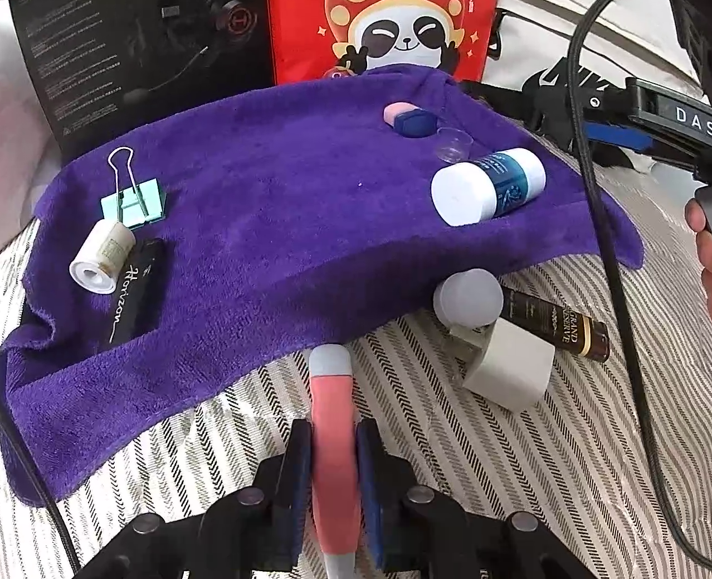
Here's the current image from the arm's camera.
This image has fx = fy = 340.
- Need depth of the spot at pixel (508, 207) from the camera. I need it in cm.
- 17.5 cm
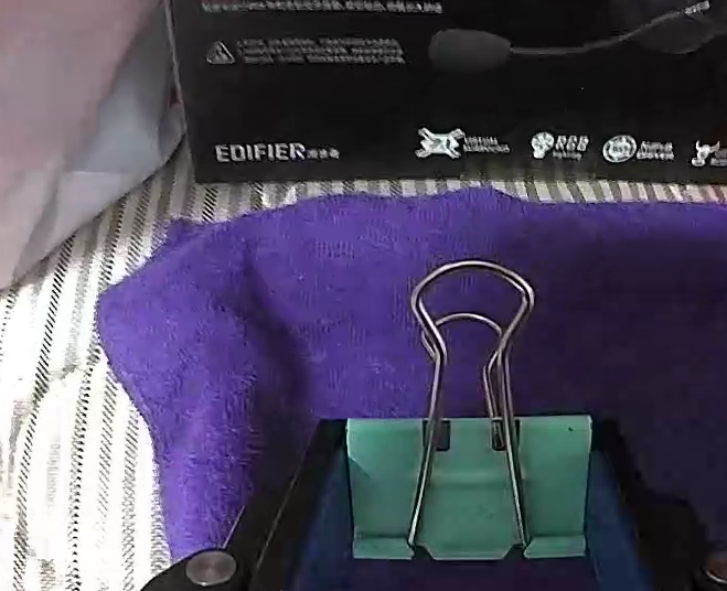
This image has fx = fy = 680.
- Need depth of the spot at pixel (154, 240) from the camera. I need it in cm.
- 21.2 cm
